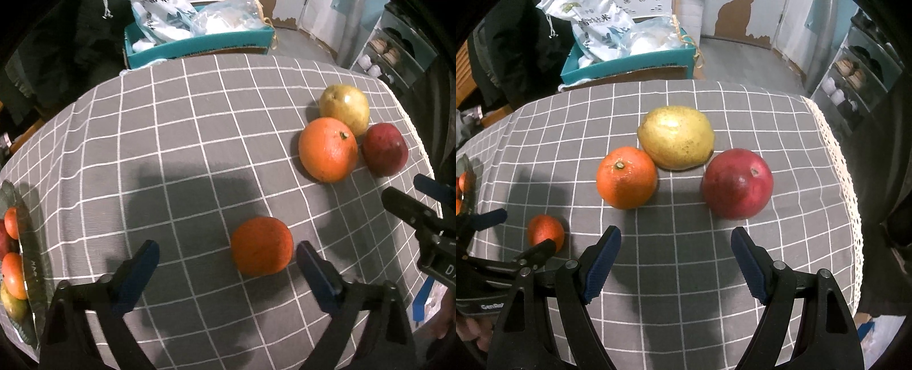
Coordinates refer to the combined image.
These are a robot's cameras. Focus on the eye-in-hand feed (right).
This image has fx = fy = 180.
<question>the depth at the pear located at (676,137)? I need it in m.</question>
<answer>0.154 metres.</answer>
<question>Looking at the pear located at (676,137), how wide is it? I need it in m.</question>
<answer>0.079 metres.</answer>
